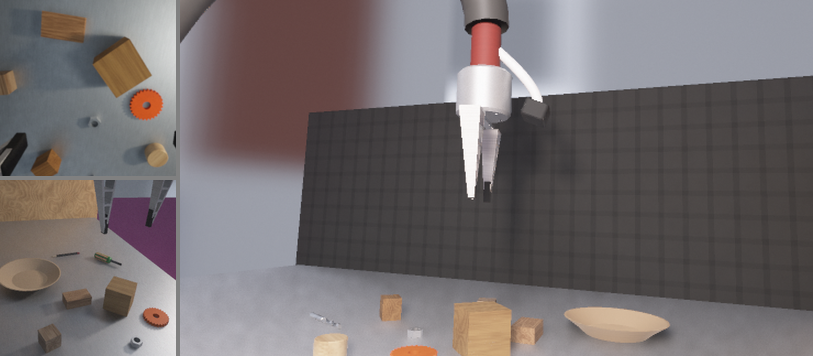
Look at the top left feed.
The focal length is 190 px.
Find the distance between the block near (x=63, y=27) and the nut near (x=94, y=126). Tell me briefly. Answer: About 0.166 m apart.
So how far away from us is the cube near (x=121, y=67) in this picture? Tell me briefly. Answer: Close to 0.248 m.
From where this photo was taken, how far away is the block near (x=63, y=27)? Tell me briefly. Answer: I'd say 0.271 m.
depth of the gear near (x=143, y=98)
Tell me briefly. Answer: Approximately 0.309 m.
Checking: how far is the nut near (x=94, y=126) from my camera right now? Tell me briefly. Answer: 0.332 m, roughly.
